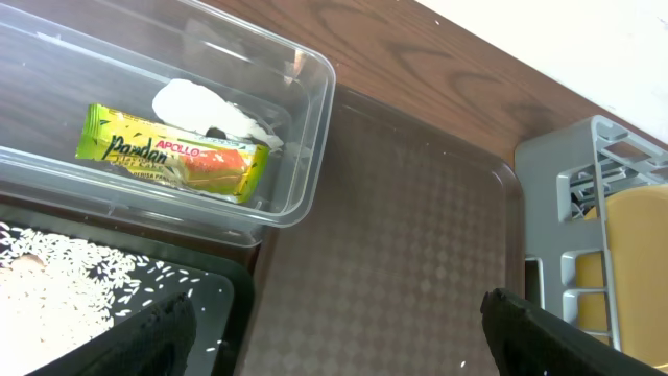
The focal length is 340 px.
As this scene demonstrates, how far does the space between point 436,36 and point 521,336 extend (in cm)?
47.5

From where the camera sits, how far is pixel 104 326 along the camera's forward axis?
236 millimetres

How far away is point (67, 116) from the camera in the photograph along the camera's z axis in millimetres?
263

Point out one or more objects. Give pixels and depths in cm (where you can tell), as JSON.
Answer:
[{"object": "clear tub", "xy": [312, 136]}, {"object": "rice scraps", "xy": [63, 287], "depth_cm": 23.3}, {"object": "snack wrapper", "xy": [171, 155], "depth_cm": 26.8}, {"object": "black tray", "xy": [225, 303], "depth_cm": 27.1}]

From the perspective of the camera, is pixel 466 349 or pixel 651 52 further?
pixel 651 52

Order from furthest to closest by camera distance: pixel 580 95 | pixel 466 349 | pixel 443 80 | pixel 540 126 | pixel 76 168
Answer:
pixel 580 95
pixel 540 126
pixel 443 80
pixel 466 349
pixel 76 168

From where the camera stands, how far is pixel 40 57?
0.875ft

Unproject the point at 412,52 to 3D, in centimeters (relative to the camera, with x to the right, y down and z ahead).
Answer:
(9.7, -17.8, 44.3)

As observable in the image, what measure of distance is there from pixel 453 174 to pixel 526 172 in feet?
0.384

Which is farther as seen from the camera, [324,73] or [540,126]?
[540,126]

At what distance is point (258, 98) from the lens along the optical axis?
1.038 feet

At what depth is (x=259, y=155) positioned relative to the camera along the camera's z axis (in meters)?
0.285

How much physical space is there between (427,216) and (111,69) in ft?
1.090

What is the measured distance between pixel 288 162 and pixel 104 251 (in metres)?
0.154

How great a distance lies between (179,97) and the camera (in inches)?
10.40

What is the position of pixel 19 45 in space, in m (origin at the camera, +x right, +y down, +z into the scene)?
(-0.250, -0.112, 0.263)

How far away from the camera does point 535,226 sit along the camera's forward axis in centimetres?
41.1

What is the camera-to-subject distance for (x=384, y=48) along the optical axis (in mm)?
424
